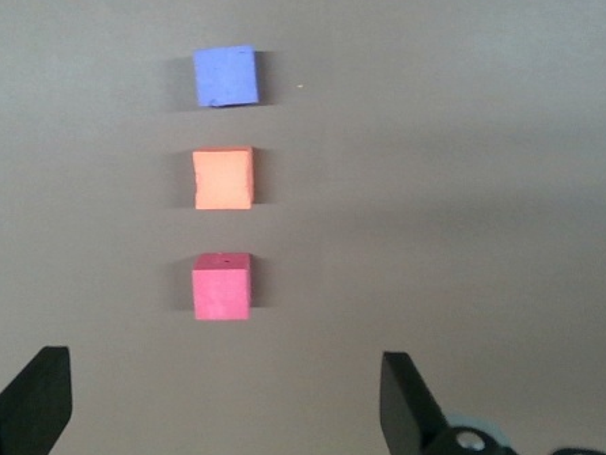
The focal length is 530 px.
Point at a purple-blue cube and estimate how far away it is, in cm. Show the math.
Location: (226, 82)
Endpoints: (195, 79), (255, 74)
Apparent size = sqrt((255 - 195)**2 + (79 - 74)**2) = 60 px
Real size ~ 6.2 cm
Distance from the camera = focal length * real size / apparent size = 530 * 6.2 / 60 = 54.8 cm
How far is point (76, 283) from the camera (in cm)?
64.9
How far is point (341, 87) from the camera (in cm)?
60.4
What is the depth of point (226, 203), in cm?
57.5
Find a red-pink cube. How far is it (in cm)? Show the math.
Location: (220, 275)
Endpoints: (222, 253), (222, 319)
Apparent size = 319 - 253 = 66 px
Real size ~ 7.7 cm
Distance from the camera = focal length * real size / apparent size = 530 * 7.7 / 66 = 61.8 cm
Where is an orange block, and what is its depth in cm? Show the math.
Location: (223, 169)
Endpoints: (223, 147), (223, 208)
Apparent size = 208 - 147 = 61 px
Real size ~ 6.7 cm
Distance from the camera = focal length * real size / apparent size = 530 * 6.7 / 61 = 58.2 cm
